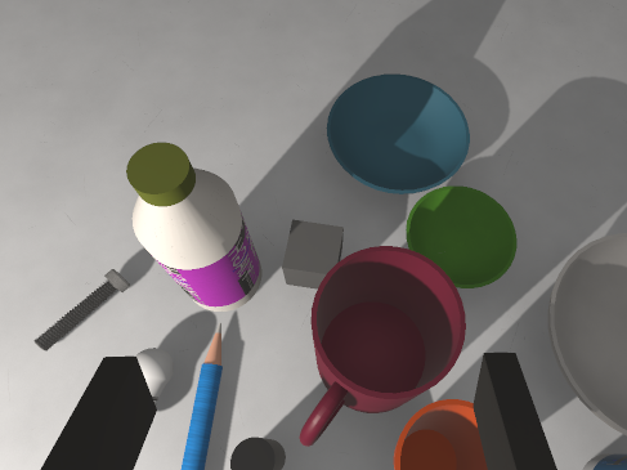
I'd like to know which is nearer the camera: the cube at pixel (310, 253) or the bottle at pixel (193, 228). The bottle, by the look of it.
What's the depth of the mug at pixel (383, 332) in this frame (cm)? It's about 36.9 centimetres away.
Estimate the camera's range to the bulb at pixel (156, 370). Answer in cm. Approximately 34.2 centimetres.
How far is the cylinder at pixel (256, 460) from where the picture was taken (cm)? I'd say 27.6 centimetres.
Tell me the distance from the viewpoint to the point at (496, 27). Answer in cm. That's 50.0 centimetres.
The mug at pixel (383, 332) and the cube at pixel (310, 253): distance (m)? Just about 0.084 metres.
